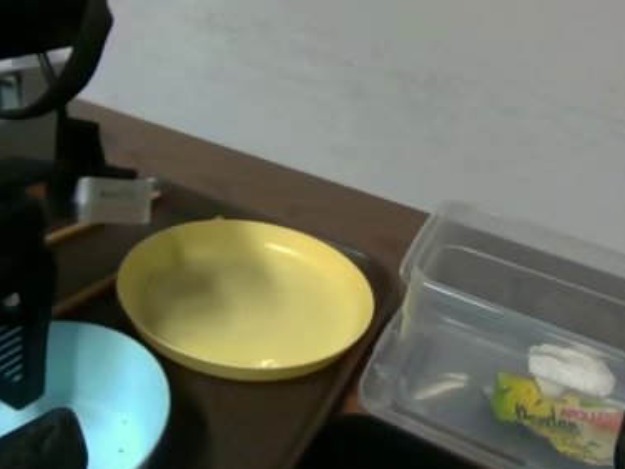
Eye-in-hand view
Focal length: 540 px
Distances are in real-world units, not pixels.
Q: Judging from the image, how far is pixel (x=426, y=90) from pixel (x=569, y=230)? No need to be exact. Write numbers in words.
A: twenty-one centimetres
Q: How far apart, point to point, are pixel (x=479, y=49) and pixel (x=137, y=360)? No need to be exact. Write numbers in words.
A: forty-four centimetres
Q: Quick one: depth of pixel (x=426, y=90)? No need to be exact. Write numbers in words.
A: fifty-seven centimetres
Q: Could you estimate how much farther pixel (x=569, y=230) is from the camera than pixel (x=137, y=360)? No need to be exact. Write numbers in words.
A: twenty-eight centimetres
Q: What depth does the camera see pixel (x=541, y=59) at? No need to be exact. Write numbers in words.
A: fifty-one centimetres
